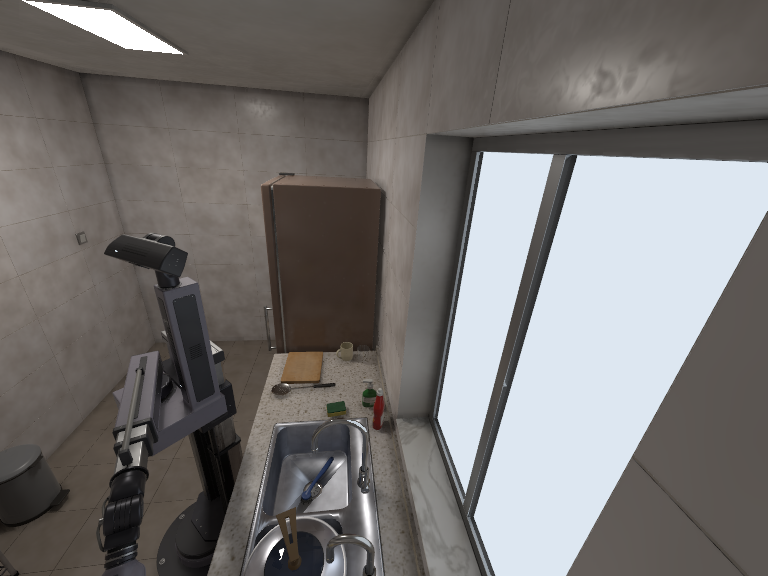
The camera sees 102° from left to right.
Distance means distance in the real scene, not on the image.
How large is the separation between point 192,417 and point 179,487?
49.52 inches

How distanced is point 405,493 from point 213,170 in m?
2.89

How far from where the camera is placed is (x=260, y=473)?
128.9cm

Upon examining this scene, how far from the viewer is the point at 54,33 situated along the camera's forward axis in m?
1.44

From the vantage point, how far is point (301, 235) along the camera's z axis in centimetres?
179.6

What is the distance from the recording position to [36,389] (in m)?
2.04

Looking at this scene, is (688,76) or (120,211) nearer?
(688,76)

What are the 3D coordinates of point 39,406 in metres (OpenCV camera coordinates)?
(-2.275, 0.782, 2.057)

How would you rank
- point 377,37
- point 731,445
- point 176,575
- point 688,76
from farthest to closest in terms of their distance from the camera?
point 176,575 → point 377,37 → point 688,76 → point 731,445

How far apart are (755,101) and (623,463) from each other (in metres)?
0.51

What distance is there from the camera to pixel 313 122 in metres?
2.72

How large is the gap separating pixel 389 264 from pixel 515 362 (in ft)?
3.18

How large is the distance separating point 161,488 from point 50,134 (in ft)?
8.18

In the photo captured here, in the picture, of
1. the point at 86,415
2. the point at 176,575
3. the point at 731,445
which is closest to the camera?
the point at 731,445

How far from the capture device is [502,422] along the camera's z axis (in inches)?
34.01

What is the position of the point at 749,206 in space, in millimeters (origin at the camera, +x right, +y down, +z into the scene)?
(405, -90, 346)

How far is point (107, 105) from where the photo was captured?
8.131 ft

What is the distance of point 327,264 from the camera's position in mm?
1889

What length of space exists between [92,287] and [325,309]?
2.03m

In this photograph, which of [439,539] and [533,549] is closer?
[533,549]

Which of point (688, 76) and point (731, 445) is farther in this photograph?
point (688, 76)

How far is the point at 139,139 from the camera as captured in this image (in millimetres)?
2599

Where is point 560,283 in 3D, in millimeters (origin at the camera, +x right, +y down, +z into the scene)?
(362, -9, 639)
